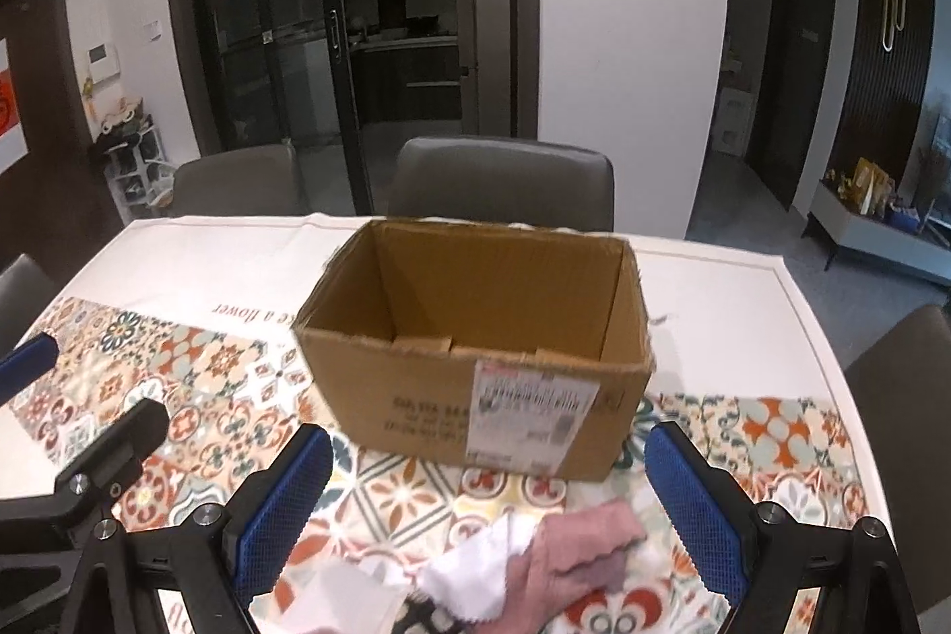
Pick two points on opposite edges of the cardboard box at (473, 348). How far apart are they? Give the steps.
Real size ≈ 19.8 cm
Edge pixels: (460, 465), (487, 225)
Apparent size = √((487 − 460)² + (465 − 225)²) = 242 px
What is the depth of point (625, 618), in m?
0.231
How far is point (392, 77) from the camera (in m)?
2.915
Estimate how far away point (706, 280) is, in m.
0.520
